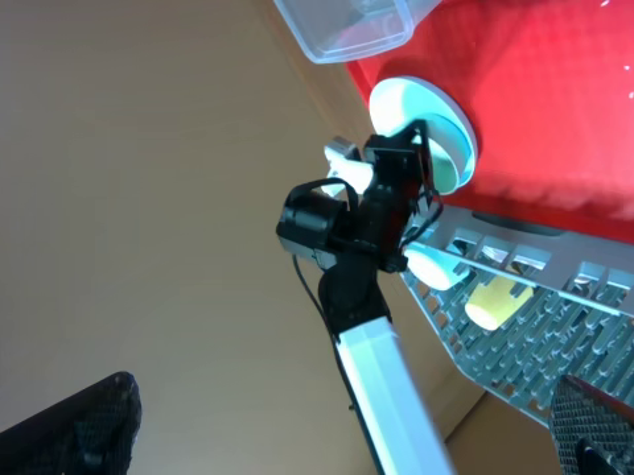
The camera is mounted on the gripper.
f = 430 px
Prompt: the depth at the spot at pixel column 289, row 135 in inches?
Response: about 31.2 inches

Prompt: Tell me the distance from the camera to the spot at pixel column 548, row 107. In inches, please.
Response: about 16.6 inches

Prompt: Would the spot at pixel column 11, row 93 be more than 39 inches from the camera in this shot? True or false?
Response: false

Prompt: depth from camera for the spot at pixel column 395, row 27
In inches, please.
Response: about 15.5 inches

Prompt: For this image, determine the depth of the spot at pixel column 318, row 156. In inches, please.
Response: about 32.8 inches

Prompt: Depth estimate for the spot at pixel column 403, row 83, please. In inches, please.
Response: about 21.1 inches

Prompt: What is the depth value of the spot at pixel column 155, row 250 in inches?
Response: about 28.4 inches

